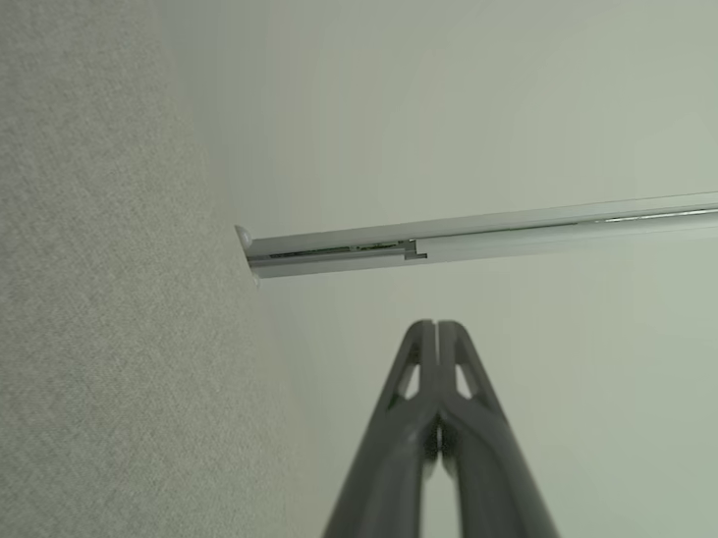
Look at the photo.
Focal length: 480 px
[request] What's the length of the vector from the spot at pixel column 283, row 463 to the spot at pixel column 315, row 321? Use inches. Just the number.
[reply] 15.9
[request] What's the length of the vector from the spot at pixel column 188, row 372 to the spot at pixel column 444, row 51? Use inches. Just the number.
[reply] 20.0
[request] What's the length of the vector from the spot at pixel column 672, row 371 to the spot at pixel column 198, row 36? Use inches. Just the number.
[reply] 35.9
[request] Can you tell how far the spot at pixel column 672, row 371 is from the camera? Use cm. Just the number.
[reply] 79.0
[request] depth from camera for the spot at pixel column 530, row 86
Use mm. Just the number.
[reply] 621
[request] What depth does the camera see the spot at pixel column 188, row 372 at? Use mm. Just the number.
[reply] 293
